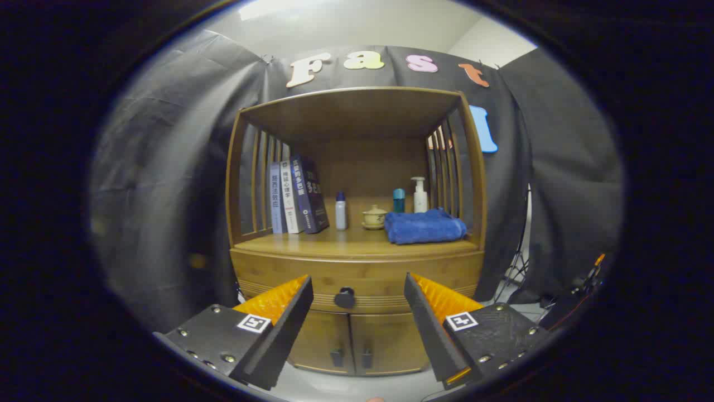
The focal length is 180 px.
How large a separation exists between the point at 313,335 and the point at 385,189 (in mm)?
585

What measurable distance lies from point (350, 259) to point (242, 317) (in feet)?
0.853

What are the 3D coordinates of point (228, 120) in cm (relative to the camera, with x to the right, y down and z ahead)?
(-61.8, -46.9, 58.4)

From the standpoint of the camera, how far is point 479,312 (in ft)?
0.214

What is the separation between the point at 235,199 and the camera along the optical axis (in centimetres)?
34.9

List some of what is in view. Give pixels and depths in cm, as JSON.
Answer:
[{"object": "drawer", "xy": [357, 279], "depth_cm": 30.8}, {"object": "countertop", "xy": [346, 241], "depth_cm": 42.4}, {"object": "folded blue towel", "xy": [425, 226], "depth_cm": 36.8}, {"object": "wooden cabinet", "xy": [357, 335], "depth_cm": 31.8}, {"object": "blue-capped bottle", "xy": [399, 200], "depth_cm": 56.7}, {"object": "saucer", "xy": [375, 216], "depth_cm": 55.7}]

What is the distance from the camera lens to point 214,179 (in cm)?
58.1

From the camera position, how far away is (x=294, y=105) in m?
0.342

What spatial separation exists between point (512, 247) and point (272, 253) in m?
1.128

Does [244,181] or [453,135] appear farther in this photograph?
[244,181]

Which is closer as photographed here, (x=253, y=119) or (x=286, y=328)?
(x=286, y=328)

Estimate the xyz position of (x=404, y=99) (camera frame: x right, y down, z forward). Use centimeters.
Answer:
(9.7, -28.1, 33.1)

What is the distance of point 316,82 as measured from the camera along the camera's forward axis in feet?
2.315

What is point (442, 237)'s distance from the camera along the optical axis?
35.4 centimetres

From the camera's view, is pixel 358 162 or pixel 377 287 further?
pixel 358 162

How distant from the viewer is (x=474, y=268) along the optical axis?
11.53 inches

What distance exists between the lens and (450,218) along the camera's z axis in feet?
1.278

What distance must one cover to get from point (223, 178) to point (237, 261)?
0.549 m
